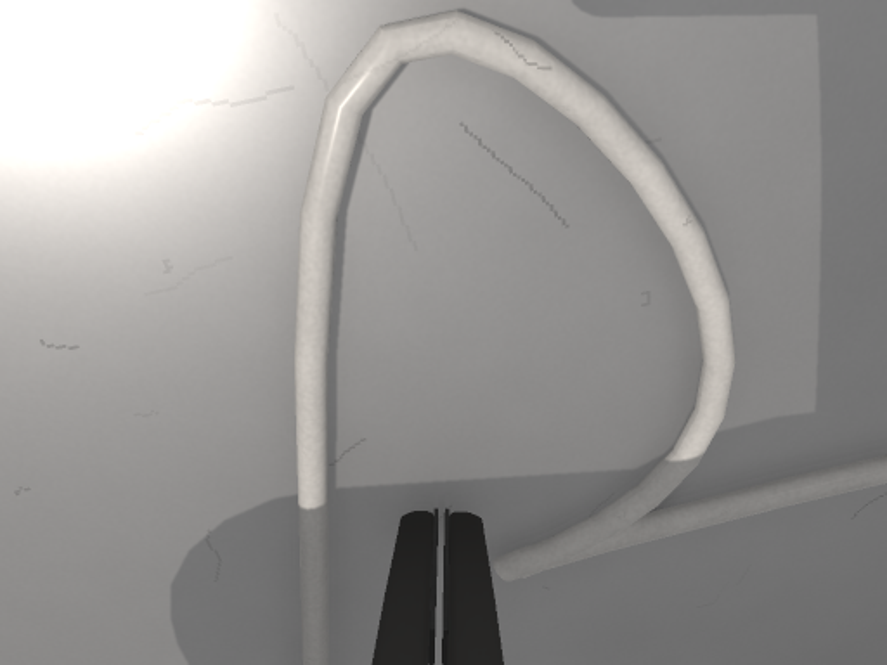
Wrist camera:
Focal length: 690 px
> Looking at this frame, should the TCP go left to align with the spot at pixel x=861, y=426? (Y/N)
N.
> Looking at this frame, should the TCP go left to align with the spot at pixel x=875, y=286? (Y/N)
N.
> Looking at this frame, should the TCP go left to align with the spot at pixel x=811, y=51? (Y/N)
N.
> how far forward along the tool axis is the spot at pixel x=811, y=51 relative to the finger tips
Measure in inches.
0.4 inches.
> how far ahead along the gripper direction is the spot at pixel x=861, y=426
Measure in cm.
1.3 centimetres.
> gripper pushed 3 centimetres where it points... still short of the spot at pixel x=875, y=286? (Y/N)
N.
